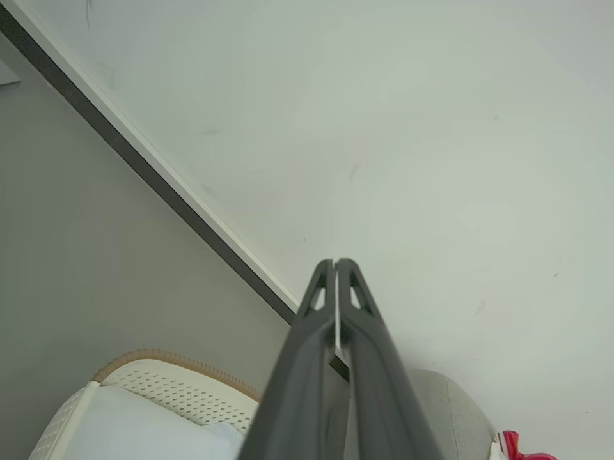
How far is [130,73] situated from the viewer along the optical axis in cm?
56.5

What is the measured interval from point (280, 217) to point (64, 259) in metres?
0.367

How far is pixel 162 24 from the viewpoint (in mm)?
513

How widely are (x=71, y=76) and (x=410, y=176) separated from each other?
633 millimetres

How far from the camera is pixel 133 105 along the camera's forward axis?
1.951ft

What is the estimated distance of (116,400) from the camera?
15.75 inches

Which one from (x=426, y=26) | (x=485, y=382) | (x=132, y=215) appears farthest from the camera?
(x=485, y=382)

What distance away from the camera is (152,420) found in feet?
1.372

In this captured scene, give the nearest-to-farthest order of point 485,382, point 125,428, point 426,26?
point 125,428 < point 426,26 < point 485,382

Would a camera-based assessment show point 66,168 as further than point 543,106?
Yes

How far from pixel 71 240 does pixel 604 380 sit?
1.231 metres

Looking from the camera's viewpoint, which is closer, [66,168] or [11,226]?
[11,226]

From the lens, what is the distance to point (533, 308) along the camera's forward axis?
0.648m

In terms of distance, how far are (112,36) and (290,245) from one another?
1.594 feet

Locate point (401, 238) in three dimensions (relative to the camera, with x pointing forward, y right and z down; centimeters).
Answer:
(62.5, 19.4, 1.8)

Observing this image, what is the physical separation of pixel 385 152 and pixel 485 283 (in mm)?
365

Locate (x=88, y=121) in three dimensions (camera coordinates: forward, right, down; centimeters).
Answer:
(62.4, -42.2, -21.0)

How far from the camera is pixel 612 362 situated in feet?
2.232

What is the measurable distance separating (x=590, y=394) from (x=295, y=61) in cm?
109.7

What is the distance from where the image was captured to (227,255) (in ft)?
2.422

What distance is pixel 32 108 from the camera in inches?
21.85

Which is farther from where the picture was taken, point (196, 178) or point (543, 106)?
point (196, 178)

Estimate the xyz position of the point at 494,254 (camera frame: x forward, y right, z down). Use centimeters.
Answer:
(60.0, 37.9, 4.9)
